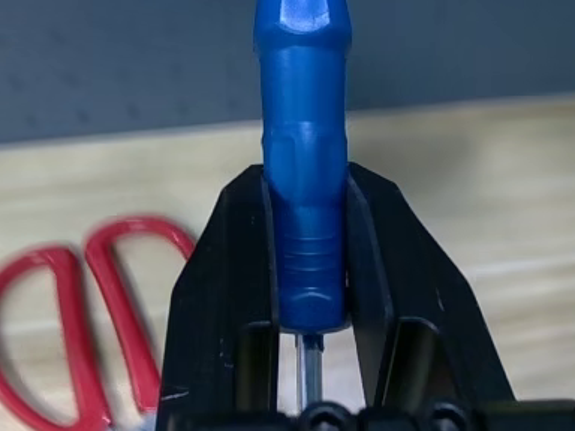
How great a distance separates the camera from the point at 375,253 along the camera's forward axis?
0.10 metres

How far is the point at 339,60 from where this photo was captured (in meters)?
0.12

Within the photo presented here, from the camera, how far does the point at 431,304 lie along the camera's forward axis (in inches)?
3.58

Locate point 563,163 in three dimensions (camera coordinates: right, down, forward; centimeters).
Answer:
(14.2, -2.7, 30.0)

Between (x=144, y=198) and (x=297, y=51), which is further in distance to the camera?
(x=144, y=198)

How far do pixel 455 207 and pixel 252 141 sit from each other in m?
0.10

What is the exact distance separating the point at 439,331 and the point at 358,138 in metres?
0.22

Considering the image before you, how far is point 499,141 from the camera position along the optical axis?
30.3 centimetres

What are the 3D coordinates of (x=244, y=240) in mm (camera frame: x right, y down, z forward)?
(-8, 4, 104)

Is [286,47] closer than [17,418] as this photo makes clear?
Yes

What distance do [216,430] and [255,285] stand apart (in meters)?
0.03

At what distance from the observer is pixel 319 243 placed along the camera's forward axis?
11.9cm

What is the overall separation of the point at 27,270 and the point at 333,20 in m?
0.19

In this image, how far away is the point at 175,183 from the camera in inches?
10.73

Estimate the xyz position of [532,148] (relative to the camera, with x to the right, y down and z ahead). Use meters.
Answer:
(0.127, -0.035, 0.303)

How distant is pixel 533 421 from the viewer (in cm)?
6.5

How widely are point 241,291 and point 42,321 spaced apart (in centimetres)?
17.2

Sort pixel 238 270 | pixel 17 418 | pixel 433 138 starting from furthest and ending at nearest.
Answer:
pixel 433 138 > pixel 17 418 > pixel 238 270

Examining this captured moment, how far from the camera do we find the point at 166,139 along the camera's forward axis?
0.929 feet

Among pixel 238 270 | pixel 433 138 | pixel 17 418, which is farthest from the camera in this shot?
pixel 433 138

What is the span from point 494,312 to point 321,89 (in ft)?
0.56

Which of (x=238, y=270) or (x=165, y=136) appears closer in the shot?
(x=238, y=270)

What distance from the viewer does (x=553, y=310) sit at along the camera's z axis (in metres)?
0.26
